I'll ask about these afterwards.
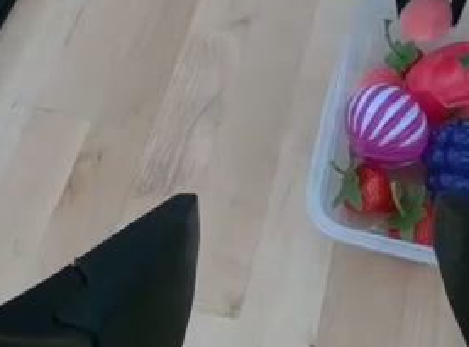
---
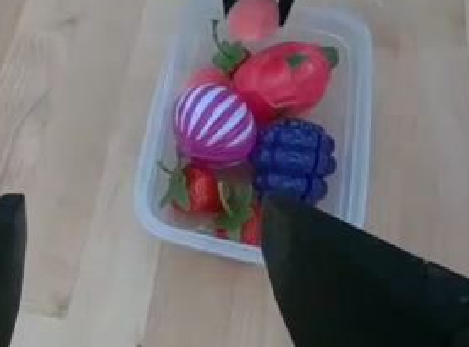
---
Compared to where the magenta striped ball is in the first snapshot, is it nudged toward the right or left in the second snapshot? left
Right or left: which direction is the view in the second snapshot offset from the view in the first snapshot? right
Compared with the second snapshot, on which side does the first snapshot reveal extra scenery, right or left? left
